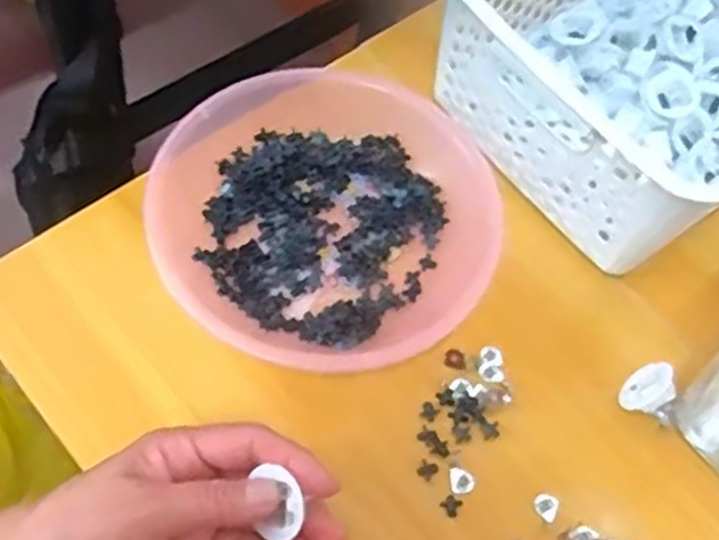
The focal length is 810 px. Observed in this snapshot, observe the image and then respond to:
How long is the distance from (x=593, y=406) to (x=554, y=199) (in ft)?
0.396

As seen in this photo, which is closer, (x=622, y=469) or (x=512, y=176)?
(x=622, y=469)

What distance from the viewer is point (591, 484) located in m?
0.423

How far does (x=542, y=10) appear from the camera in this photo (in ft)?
1.828

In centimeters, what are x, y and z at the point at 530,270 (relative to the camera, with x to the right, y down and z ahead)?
(10.1, 0.0, 47.5)

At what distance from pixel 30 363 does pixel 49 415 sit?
0.099 ft

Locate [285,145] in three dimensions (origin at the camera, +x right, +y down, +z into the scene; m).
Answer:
(-0.045, -0.076, 0.495)

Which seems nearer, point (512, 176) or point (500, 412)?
point (500, 412)

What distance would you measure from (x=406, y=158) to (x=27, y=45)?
0.889m

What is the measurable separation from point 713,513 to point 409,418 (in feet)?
0.559

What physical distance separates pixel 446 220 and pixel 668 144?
0.526 ft

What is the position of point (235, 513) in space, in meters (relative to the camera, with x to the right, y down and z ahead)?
(-0.052, 0.102, 0.339)

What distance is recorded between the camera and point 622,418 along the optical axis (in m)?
0.443

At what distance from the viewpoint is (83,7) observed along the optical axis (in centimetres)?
58.8

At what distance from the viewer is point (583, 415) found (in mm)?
441

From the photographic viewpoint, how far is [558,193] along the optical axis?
470 mm

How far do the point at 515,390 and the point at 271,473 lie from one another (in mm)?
158

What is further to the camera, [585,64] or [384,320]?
[585,64]

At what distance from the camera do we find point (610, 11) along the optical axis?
21.78 inches

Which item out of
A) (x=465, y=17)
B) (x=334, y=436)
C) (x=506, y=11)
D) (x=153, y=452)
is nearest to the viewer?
(x=153, y=452)

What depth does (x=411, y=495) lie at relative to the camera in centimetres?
40.6

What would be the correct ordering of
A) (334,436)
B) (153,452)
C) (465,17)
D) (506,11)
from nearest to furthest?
(153,452) < (334,436) < (465,17) < (506,11)

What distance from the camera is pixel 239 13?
1.181 m
